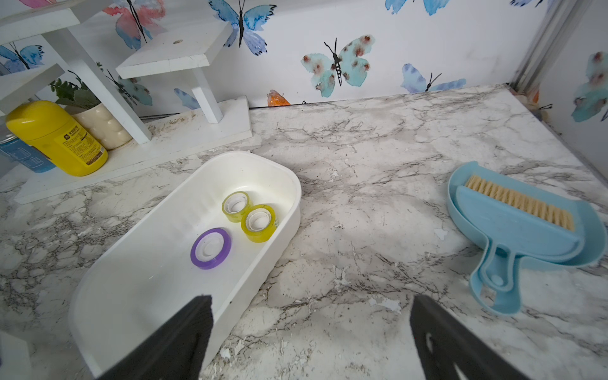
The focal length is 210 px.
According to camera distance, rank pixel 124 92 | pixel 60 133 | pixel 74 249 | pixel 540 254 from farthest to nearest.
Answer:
pixel 124 92 → pixel 60 133 → pixel 74 249 → pixel 540 254

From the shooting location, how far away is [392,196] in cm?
30.4

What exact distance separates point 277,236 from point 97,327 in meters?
0.186

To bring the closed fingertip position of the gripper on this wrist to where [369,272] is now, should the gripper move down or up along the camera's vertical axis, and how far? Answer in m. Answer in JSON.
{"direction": "down", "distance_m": 0.039}

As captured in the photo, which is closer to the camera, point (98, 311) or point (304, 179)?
point (98, 311)

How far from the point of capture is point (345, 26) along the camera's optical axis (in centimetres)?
40.3

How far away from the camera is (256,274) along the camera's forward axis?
215 mm

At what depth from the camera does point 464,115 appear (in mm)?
385

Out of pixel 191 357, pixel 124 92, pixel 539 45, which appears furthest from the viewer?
pixel 124 92

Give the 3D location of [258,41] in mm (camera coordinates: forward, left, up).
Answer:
(434, 95, 280)

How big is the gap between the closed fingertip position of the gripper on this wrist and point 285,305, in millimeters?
160

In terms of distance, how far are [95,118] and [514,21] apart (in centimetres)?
78.4

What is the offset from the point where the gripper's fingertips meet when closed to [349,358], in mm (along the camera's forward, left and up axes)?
(107, -41, -100)

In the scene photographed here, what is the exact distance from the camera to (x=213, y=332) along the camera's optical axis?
0.183 m

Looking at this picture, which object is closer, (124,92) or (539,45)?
(539,45)

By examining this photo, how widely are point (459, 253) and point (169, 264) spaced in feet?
1.191

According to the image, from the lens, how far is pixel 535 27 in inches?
14.99

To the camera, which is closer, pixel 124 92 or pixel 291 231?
pixel 291 231

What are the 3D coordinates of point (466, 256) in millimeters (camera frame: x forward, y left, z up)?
(241, -182, -72)

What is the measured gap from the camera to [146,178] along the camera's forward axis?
1.312ft

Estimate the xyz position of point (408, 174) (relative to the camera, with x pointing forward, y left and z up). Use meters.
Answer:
(0.323, -0.156, 0.021)

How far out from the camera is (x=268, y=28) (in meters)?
0.416

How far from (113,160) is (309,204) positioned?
1.357 ft

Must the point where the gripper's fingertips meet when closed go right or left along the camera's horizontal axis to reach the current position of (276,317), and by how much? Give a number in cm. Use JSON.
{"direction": "left", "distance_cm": 3.2}

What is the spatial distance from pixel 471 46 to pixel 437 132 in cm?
19.2

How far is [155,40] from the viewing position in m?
0.376

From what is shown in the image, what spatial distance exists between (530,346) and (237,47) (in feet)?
1.936
